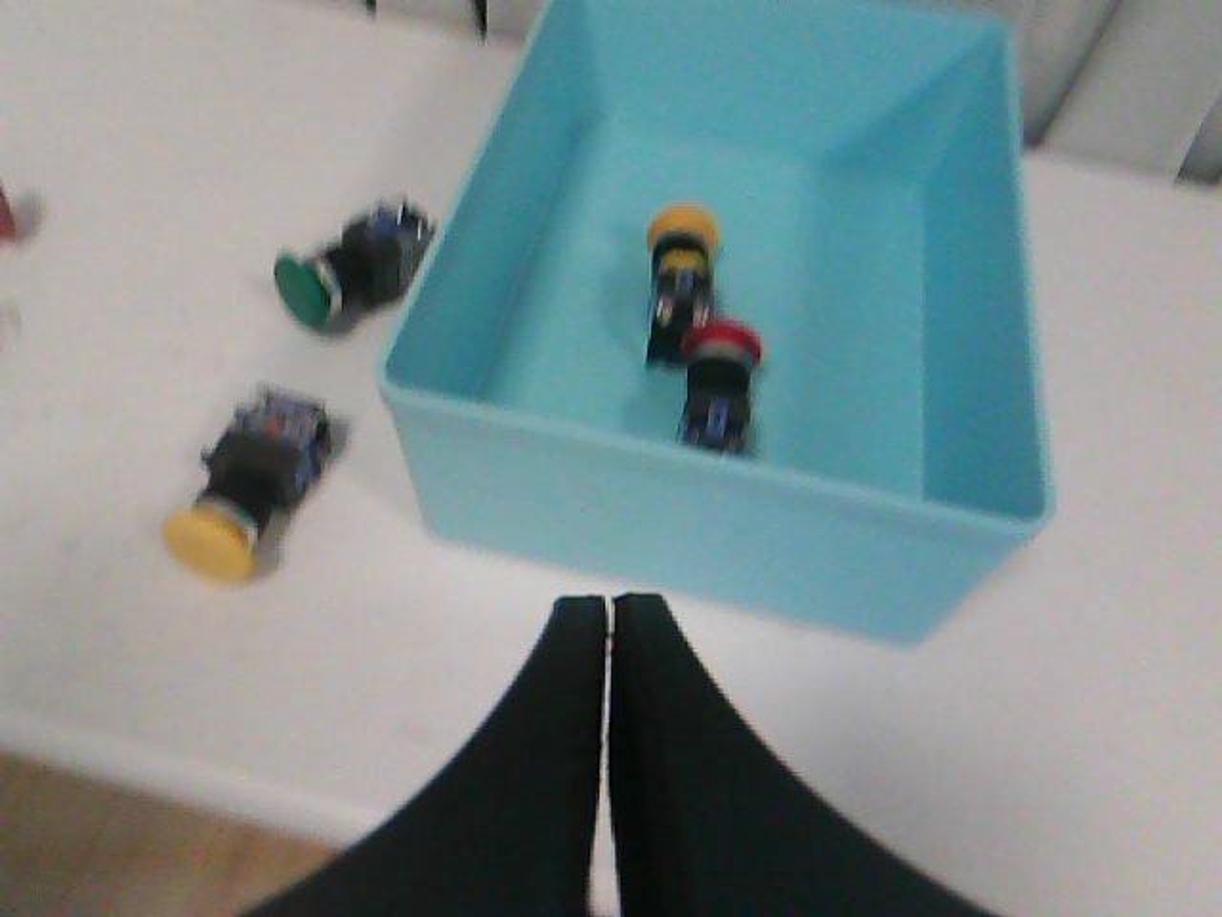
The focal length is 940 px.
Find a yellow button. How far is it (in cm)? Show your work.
Location: (205, 539)
Opposite edges: (166, 520), (253, 563)
Size in pixels = √((253 − 166)² + (563 − 520)²) = 97 px
Real size ≈ 3.7 cm
Distance = focal length × real size / size in pixels = 940 × 3.7 / 97 = 35.9 cm
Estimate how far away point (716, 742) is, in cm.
8.0
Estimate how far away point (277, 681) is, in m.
0.36
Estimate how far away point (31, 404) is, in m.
0.43
